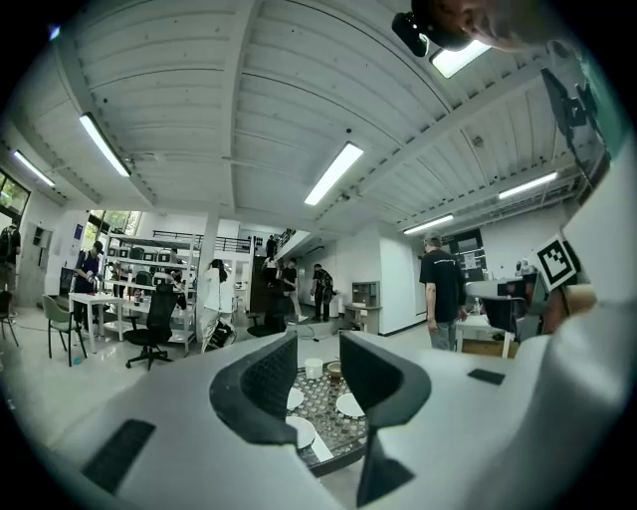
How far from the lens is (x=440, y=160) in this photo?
161.7 cm

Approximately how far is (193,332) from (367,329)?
12.092 feet

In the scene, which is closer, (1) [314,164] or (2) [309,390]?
(2) [309,390]

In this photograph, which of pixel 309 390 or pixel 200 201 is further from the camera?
pixel 200 201

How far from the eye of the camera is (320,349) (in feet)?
8.60

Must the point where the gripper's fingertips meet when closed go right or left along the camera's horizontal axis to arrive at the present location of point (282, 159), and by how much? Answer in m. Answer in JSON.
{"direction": "left", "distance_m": 0.489}

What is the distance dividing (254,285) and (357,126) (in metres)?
4.99

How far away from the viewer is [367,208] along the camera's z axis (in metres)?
3.18

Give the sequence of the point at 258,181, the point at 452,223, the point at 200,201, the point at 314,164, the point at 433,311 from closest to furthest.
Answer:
1. the point at 433,311
2. the point at 314,164
3. the point at 258,181
4. the point at 200,201
5. the point at 452,223

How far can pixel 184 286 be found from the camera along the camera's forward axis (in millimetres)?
2095

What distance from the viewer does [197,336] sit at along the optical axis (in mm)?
2292

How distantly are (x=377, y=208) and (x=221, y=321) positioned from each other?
358.8 cm

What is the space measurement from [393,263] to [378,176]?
93.31 inches

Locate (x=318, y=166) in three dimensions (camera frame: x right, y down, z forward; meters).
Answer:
(0.045, -1.366, 2.041)

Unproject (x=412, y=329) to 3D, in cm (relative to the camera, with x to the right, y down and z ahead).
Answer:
(259.5, 190.9, 341.8)

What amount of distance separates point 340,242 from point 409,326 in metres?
3.31

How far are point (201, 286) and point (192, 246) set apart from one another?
834mm

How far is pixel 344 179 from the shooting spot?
231.6 centimetres

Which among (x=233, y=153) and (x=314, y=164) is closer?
(x=233, y=153)

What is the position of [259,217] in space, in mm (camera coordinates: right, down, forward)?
(-1313, -944, 3302)

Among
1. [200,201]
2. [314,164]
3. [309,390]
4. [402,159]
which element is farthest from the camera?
[200,201]

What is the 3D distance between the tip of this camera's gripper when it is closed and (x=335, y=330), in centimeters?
405.8

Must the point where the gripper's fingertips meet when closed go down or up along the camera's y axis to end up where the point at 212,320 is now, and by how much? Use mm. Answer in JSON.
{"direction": "down", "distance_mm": 774}

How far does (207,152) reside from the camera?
5.191ft

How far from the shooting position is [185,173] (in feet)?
6.18

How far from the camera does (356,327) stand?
356.9 cm

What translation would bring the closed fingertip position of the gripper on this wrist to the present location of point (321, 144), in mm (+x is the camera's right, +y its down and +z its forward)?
(69, -1503, 1544)
